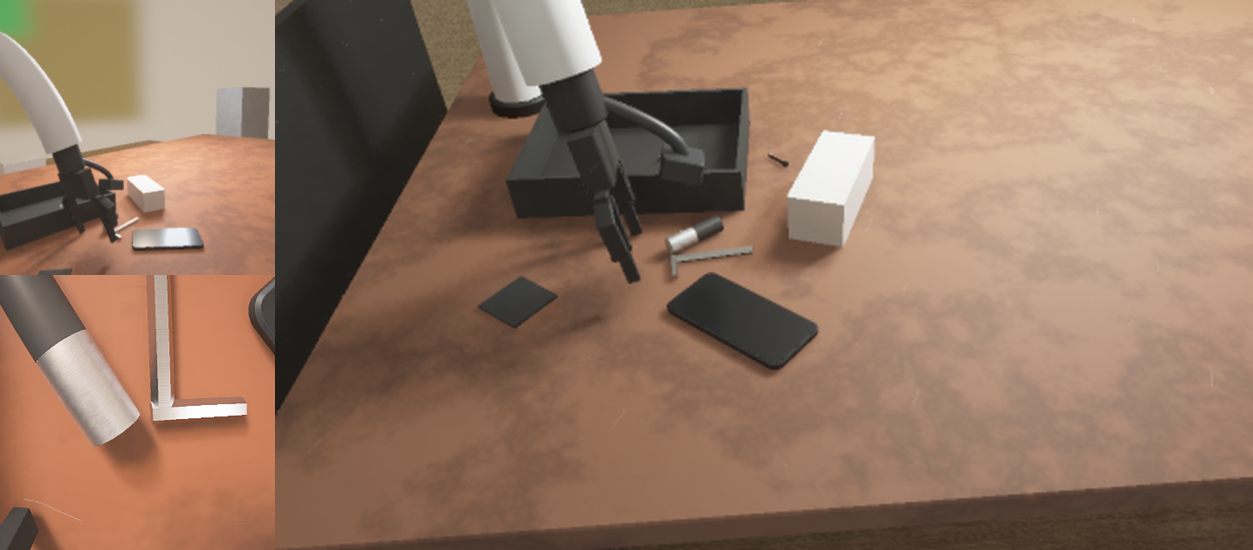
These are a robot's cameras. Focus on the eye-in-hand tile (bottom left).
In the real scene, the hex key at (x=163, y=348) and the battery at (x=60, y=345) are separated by 3.2 centimetres, point to point.
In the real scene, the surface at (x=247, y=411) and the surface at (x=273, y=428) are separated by 1.5 centimetres, point to point.
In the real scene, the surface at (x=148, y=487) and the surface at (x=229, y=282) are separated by 8.3 centimetres, point to point.
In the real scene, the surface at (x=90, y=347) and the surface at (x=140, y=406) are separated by 2.9 centimetres, point to point.
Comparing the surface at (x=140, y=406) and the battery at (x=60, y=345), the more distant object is the surface at (x=140, y=406).
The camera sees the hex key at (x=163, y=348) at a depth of 8.4 centimetres.
